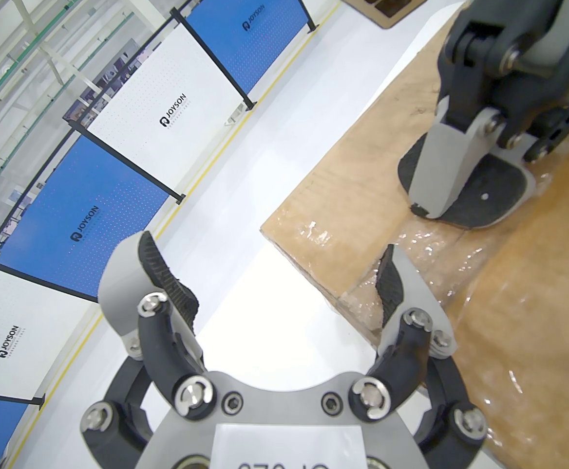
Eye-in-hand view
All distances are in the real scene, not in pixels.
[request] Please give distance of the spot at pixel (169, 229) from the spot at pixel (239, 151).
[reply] 1.08 m
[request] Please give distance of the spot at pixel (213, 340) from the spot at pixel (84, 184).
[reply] 2.49 m
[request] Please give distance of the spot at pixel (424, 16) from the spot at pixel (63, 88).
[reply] 10.99 m
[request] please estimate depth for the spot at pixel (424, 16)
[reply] 1.80 m
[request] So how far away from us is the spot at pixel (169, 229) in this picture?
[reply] 2.36 m
